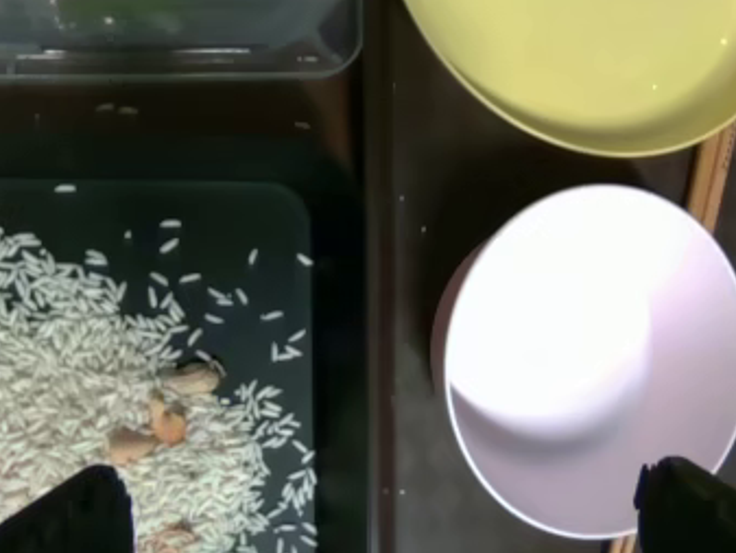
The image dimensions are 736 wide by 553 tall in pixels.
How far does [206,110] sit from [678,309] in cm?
19.6

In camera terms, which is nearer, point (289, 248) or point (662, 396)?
point (289, 248)

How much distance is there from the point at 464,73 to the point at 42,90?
0.148m

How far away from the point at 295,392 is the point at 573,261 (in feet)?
0.389

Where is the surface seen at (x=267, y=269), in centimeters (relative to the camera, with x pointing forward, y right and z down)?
(25.4, -3.6, -0.2)

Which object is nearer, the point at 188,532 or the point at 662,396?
the point at 188,532

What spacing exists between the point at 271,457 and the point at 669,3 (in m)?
0.245

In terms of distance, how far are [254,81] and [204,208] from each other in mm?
48

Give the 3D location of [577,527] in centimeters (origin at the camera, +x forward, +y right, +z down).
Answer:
(25.7, 7.6, 9.0)

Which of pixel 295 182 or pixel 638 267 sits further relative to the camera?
pixel 638 267

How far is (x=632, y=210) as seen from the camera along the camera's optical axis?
0.260 meters

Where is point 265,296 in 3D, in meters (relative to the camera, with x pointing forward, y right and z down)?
(0.254, -0.036, 0.007)

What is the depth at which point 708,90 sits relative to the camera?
0.958 feet

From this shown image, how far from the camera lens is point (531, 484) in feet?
0.875

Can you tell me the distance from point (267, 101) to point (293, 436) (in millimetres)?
120

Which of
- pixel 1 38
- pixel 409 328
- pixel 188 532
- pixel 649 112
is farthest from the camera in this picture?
pixel 649 112

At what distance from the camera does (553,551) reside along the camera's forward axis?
285 millimetres

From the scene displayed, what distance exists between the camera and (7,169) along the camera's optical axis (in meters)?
0.229

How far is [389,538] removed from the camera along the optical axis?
266 mm

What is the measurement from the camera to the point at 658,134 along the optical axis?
0.941ft

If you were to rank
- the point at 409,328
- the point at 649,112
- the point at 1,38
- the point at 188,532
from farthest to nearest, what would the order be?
1. the point at 649,112
2. the point at 409,328
3. the point at 188,532
4. the point at 1,38

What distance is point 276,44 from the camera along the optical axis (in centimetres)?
25.0

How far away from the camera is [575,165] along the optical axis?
0.936ft
